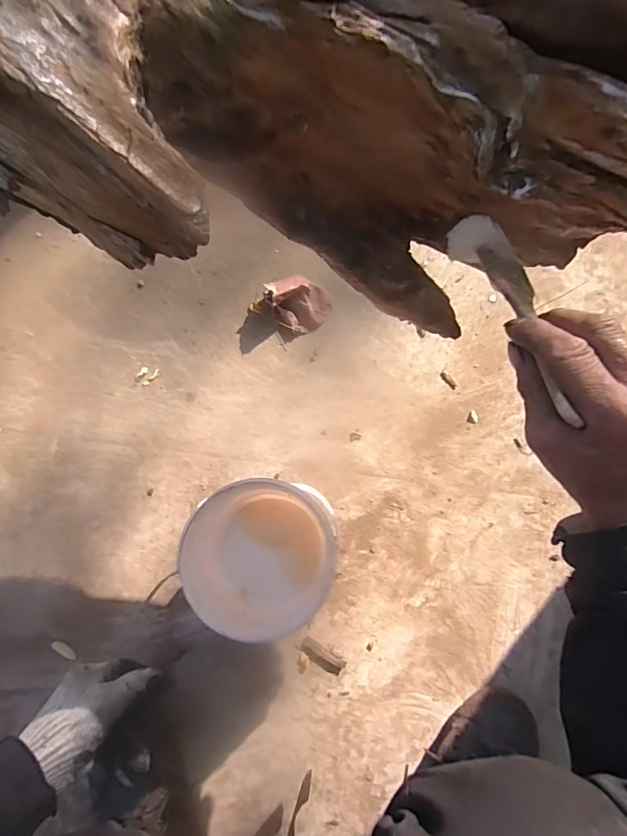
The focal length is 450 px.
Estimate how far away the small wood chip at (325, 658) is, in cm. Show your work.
Endpoints: (300, 643), (342, 670)
Actual span ≈ 6.3 cm
Span in the image = √((342 − 300)² + (670 − 643)²) = 50 px
Depth = focal length × actual span ÷ span in the image = 450 × 6.3 ÷ 50 = 56.7 cm
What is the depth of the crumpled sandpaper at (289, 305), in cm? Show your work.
Endpoints: (263, 287), (325, 318)
Actual span ≈ 10.2 cm
Span in the image = √((325 − 263)² + (318 − 287)²) = 69 px
Depth = focal length × actual span ÷ span in the image = 450 × 10.2 ÷ 69 = 66.5 cm
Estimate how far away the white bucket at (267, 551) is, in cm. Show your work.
Endpoints: (254, 477), (254, 644)
Actual span ≈ 19.5 cm
Span in the image = 644 − 477 = 167 px
Depth = focal length × actual span ÷ span in the image = 450 × 19.5 ÷ 167 = 52.5 cm
